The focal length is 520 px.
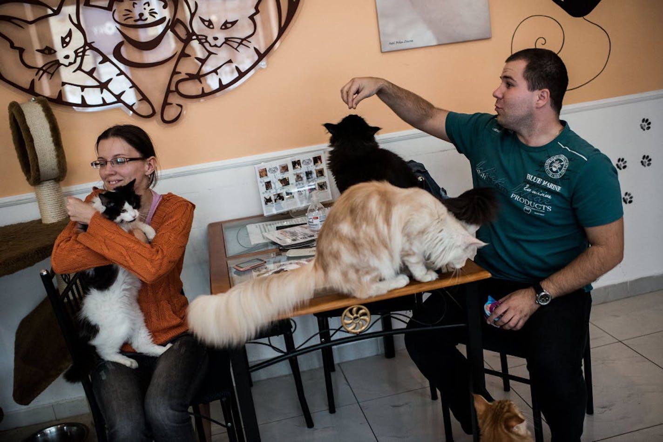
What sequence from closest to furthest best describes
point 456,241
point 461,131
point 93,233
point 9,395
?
point 456,241
point 93,233
point 461,131
point 9,395

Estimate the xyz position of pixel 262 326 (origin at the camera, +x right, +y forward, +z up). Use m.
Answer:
(-0.19, 1.40, -0.29)

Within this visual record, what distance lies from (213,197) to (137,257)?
88 centimetres

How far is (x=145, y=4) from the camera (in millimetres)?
2213

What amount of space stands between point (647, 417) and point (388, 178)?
1.38m

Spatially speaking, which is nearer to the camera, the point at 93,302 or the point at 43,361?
the point at 93,302

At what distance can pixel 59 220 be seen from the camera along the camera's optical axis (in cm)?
219

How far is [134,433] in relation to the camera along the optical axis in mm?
1540

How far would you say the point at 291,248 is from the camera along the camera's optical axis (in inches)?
72.3

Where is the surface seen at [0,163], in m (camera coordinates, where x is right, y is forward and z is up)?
(-1.44, 2.25, 0.25)

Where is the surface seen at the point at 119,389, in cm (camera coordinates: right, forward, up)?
(-65, 160, -52)

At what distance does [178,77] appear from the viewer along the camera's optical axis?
2.30 metres

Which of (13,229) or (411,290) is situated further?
(13,229)

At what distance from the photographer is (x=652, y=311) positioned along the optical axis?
277cm

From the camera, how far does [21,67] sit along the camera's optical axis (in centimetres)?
218

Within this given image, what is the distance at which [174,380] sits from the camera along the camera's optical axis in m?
1.61

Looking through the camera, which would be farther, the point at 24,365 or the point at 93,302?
the point at 24,365

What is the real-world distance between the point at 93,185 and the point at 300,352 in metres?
1.35

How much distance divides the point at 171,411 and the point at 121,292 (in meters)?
0.42

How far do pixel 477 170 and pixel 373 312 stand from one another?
2.19 feet

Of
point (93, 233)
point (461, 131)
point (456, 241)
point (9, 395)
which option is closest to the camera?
point (456, 241)

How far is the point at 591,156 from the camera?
1641mm

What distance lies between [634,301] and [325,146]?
6.42 ft
